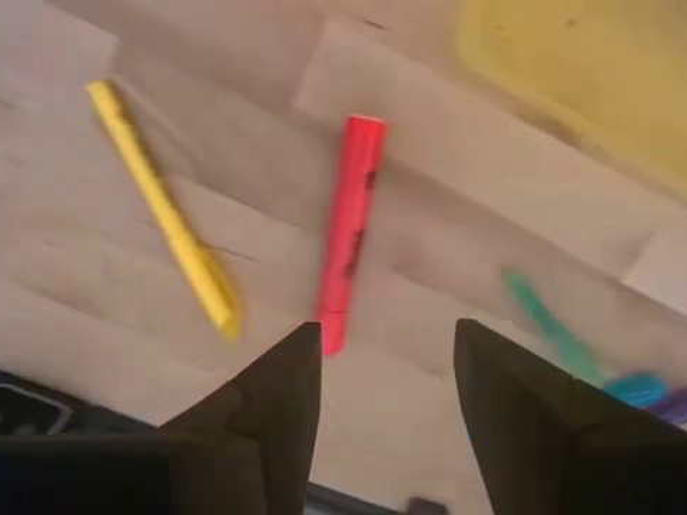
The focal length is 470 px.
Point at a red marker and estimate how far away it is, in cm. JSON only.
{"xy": [351, 233], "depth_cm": 21.5}
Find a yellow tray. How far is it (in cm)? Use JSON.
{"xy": [639, 86], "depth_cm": 20.8}
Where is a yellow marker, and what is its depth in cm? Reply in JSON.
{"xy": [166, 211], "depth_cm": 21.9}
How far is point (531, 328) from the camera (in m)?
0.255
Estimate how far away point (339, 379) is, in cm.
26.5
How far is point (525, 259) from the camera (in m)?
0.240
